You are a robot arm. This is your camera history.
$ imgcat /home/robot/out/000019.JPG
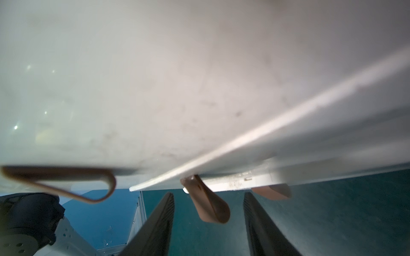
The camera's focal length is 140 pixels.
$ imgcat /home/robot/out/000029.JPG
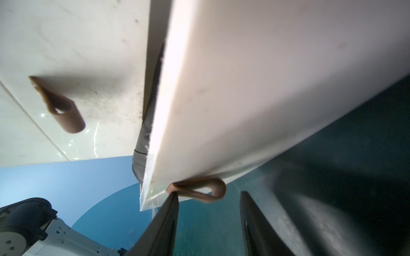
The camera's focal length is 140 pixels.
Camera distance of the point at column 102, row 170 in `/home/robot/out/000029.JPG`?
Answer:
~63.7 cm
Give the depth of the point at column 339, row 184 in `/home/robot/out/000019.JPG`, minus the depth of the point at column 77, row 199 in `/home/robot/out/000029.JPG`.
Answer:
-47.4 cm
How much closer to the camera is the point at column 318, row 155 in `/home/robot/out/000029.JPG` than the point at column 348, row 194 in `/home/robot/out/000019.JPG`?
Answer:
5.6 cm
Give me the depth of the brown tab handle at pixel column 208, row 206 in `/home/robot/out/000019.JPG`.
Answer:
~9.7 cm
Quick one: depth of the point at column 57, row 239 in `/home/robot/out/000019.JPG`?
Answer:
~28.0 cm
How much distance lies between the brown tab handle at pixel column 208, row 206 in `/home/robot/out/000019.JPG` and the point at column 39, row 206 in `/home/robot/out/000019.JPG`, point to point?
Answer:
~36.3 cm
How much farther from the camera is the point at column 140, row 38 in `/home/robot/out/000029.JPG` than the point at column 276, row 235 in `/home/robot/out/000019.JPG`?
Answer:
2.2 cm
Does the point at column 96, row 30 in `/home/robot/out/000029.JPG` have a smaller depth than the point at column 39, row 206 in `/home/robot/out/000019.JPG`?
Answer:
yes
